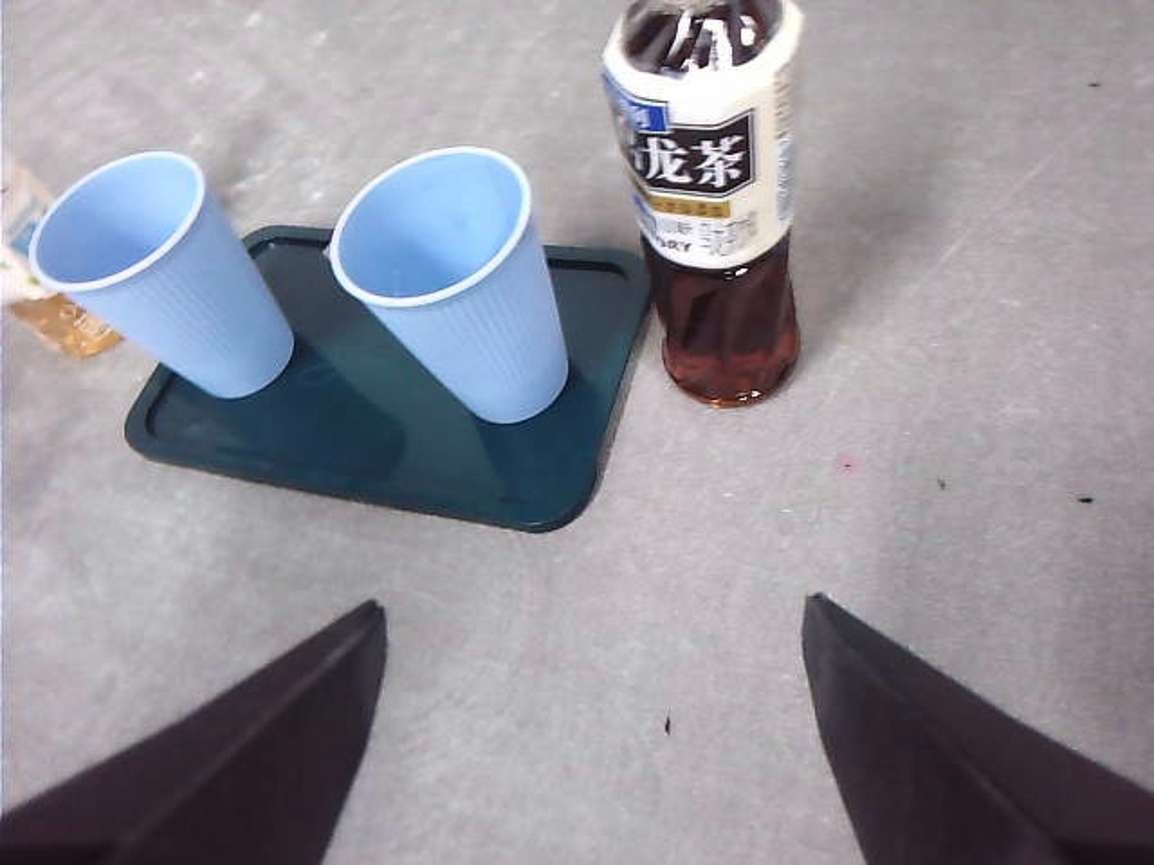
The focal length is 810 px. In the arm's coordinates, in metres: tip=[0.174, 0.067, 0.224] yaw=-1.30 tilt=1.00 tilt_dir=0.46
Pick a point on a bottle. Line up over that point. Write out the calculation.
Bottle: pixel (698, 71)
Spot straight below the gripper: (746, 838)
Gap right in the image ≈ 0.023 m (as if seen from straight overhead; perspective puts the point's pixel left of the landing spot)
Gap up in the image ≈ 0.163 m
Image right, in the arm's axes = (cos(yaw), sin(yaw)) = (cos(-1.30), sin(-1.30)) = (0.267, -0.964)
Image up, in the arm's axes = (-sin(yaw), cos(yaw)) = (0.964, 0.267)
Move = gap right · image right + gap up · image up = 0.023 · (0.267, -0.964) + 0.163 · (0.964, 0.267) = (0.163, 0.021) m
Target = tip + move = (0.174, 0.067) + (0.163, 0.021) = (0.337, 0.088) m
Distance to move = √(0.163² + 0.021²) = 0.164 m
Lined up before moving (within 0.02 m)? 0.164 ≥ 0.02, so no
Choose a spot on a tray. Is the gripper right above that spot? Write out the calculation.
Tray: pixel (354, 422)
Spot straight below the gripper: (746, 838)
Gap right in the image ≈ -0.173 m
Gap up in the image ≈ 0.189 m
Image right, in the arm's axes = (cos(yaw), sin(yaw)) = (cos(-1.30), sin(-1.30)) = (0.267, -0.964)
Image up, in the arm's axes = (-sin(yaw), cos(yaw)) = (0.964, 0.267)
Move = gap right · image right + gap up · image up = -0.173 · (0.267, -0.964) + 0.189 · (0.964, 0.267) = (0.136, 0.217) m
Target = tip + move = (0.174, 0.067) + (0.136, 0.217) = (0.310, 0.284) m
Distance to move = √(0.136² + 0.217²) = 0.256 m
Lined up (within 0.02 m)? 0.256 ≥ 0.02, so no
